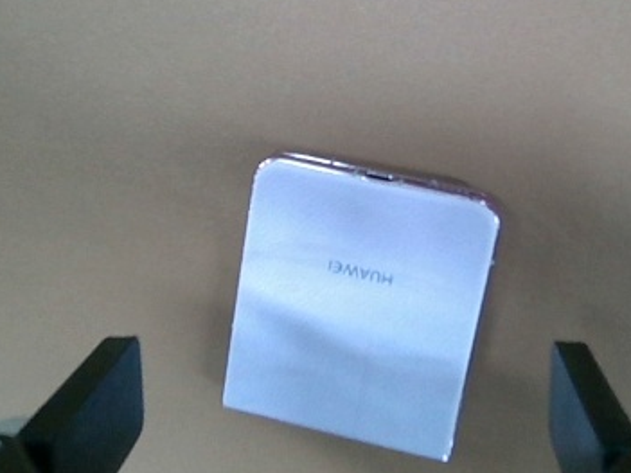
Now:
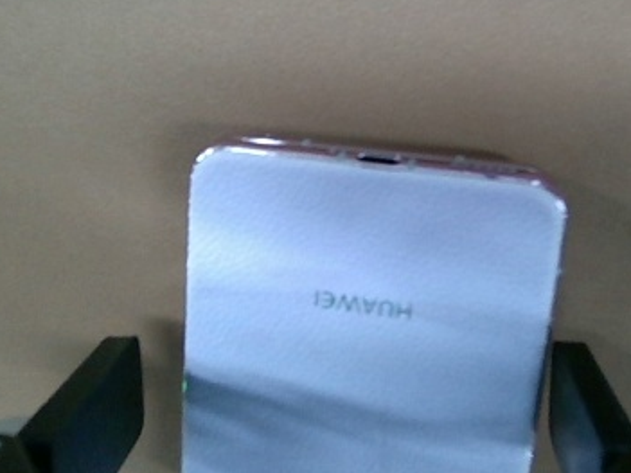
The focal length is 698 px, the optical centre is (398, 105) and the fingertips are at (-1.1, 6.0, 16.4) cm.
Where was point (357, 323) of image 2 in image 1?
[355, 284]
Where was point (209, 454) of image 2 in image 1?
[246, 367]
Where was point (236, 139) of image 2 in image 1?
[283, 154]
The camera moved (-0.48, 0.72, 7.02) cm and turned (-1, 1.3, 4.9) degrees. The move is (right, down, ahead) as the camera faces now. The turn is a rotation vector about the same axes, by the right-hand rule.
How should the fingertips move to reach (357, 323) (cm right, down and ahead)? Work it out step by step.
Match in image 1: (355, 284)
Lens distortion: small
Without the rotation = (355, 284) rotated by (1, -1.3, -4.9) degrees = (354, 275)
Disparity in y = 275 - 323 = -48 px
Pixels from centre = 275 - 105 = 170 px
Depth = (focal length * move down - pixels from centre * move ahead) / disparity = (698 * 0.72 - 170 * 7.02) / (-48) = (502.56 - 1193.4) / (-48) = -690.84 / (-48) = 14.4 cm
Right of the camera = (x - centre x) * depth / focal length = (357 - 398) * 14.4 / 698 = -0.8 cm
Down from the camera = (y - centre y) * depth / focal length = (323 - 105) * 14.4 / 698 = 4.5 cm
Offset = (right, down, depth) - fingertips = (-0.8, 4.5, 14.4) - (-1.1, 6.0, 16.4) = (0.3, -1.5, -2.0) cm
Would closing now pinch that exact spot? maybe
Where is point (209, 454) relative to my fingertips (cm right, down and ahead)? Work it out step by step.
Match in image 1: (246, 367)
Lens distortion: small
Without the rotation = (246, 367) rotated by (1, -1.3, -4.9) degrees = (253, 367)
Disparity in y = 367 - 454 = -87 px
Pixels from centre = 367 - 105 = 262 px
Depth = (focal length * move down - pixels from centre * move ahead) / disparity = (698 * 0.72 - 262 * 7.02) / (-87) = (502.56 - 1839.24) / (-87) = -1336.68 / (-87) = 15.4 cm
Right of the camera = (x - centre x) * depth / focal length = (209 - 398) * 15.4 / 698 = -4.2 cm
Down from the camera = (y - centre y) * depth / focal length = (454 - 105) * 15.4 / 698 = 7.7 cm
Offset = (right, down, depth) - fingertips = (-4.2, 7.7, 15.4) - (-1.1, 6.0, 16.4) = (-3.1, 1.7, -1.0) cm
Would closing now pinch that exact spot? maybe
